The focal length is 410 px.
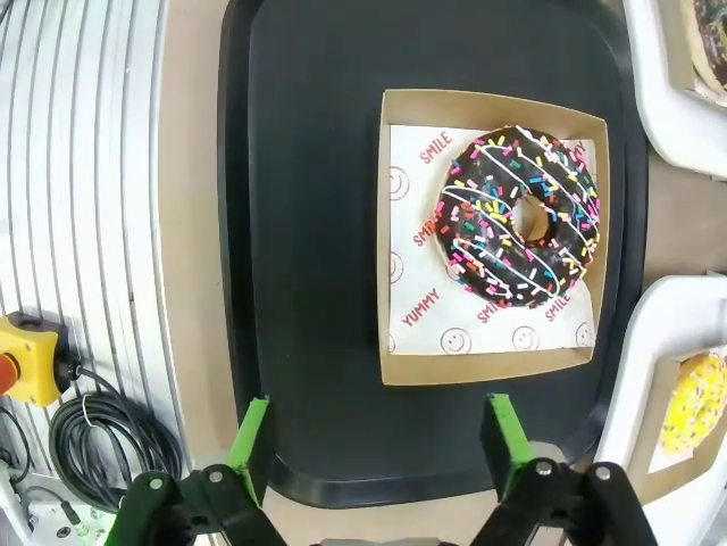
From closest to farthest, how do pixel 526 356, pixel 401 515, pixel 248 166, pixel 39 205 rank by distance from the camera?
pixel 248 166 < pixel 526 356 < pixel 401 515 < pixel 39 205

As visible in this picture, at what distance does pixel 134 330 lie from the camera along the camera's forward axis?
364 millimetres

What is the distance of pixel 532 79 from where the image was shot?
21.6 centimetres

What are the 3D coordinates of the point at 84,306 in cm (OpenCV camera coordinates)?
(-29.1, 2.6, 35.6)

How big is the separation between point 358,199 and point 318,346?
0.285 ft

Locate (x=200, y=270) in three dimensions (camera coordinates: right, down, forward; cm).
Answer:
(-9.2, -0.6, 21.8)

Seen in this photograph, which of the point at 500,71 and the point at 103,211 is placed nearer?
the point at 500,71

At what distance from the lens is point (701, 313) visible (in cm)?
24.6

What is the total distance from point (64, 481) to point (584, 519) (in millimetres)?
534

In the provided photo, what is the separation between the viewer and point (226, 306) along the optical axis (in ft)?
0.702

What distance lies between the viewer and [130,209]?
0.342m

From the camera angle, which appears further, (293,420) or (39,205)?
(39,205)

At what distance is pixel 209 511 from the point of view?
0.274 feet

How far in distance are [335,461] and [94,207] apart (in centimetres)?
32.3

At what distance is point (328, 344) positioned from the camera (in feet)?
0.773

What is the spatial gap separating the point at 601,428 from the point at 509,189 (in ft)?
0.657

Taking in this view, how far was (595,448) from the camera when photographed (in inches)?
10.42

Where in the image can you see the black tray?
(306, 229)
